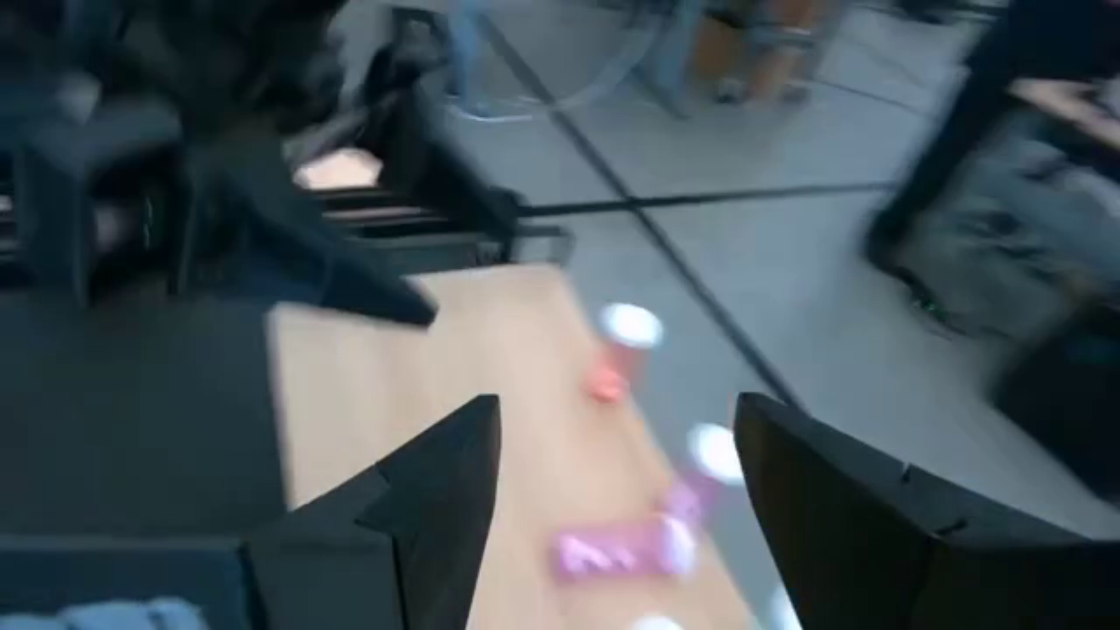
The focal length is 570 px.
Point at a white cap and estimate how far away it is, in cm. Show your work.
Pixel: (713, 452)
Edge pixels: (706, 424), (720, 480)
Size in pixels = √((720 - 706)² + (480 - 424)²) = 58 px
True size ≈ 2.7 cm
Depth = focal length × true size / size in pixels = 570 × 2.7 / 58 = 26.5 cm
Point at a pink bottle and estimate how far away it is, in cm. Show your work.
Pixel: (643, 548)
Edge pixels: (549, 551), (694, 543)
Size in pixels = √((694 - 549)² + (551 - 543)²) = 145 px
True size ≈ 7.8 cm
Depth = focal length × true size / size in pixels = 570 × 7.8 / 145 = 30.7 cm
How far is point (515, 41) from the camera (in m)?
3.343
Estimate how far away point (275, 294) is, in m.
0.187
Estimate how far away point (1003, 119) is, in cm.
204.4
